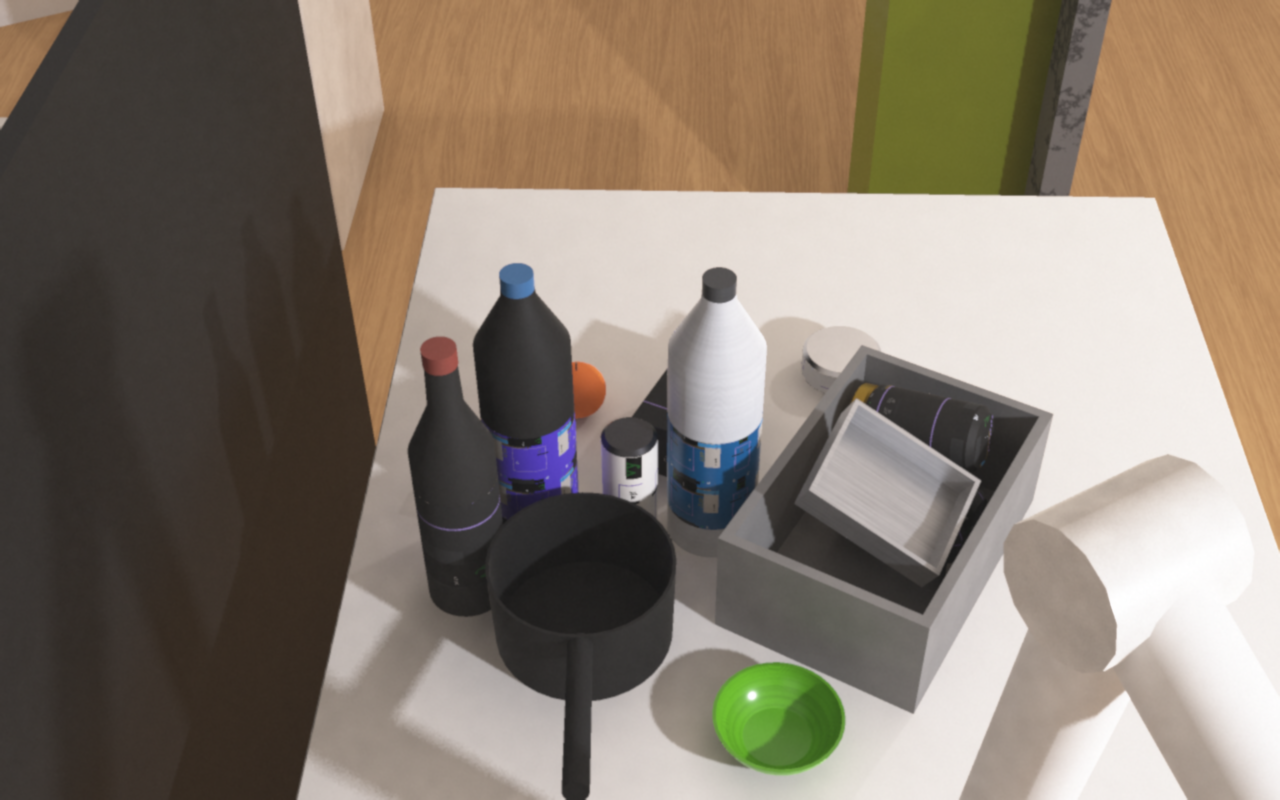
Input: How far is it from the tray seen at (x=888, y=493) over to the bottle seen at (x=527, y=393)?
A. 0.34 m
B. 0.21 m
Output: A
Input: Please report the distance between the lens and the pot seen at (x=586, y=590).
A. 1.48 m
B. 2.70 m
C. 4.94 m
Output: A
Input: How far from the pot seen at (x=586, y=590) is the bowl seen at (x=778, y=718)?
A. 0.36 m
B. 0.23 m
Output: B
